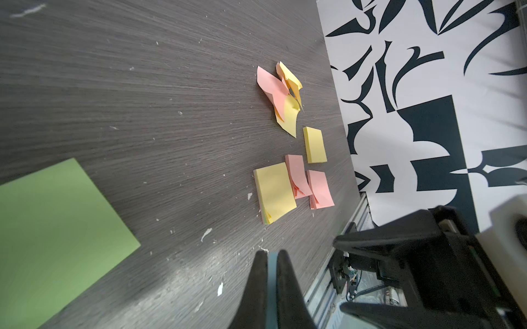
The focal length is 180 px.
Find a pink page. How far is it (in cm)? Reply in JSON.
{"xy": [293, 160], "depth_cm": 34.8}
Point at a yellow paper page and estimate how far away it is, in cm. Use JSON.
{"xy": [315, 151], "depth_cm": 42.5}
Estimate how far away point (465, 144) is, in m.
0.540
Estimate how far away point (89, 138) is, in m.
0.140
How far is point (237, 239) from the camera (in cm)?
22.9
